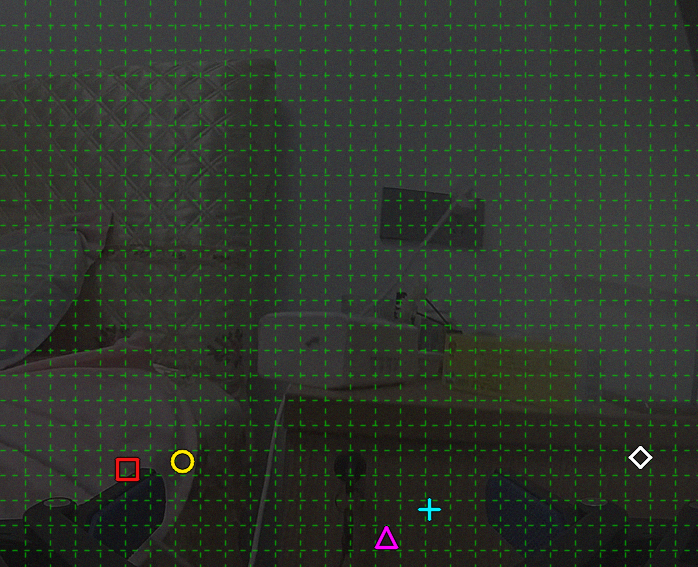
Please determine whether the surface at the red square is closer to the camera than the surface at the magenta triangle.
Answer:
Yes.
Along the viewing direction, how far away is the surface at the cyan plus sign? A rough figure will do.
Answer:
Maybe 34 cm.
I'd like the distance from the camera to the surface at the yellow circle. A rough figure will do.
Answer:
Maybe 35 cm.
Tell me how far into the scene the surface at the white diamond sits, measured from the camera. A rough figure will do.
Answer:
The depth is 34 cm.
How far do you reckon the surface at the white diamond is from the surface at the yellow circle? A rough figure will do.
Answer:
approx 37 cm
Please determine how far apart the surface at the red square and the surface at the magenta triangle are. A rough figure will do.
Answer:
Roughly 19 cm.
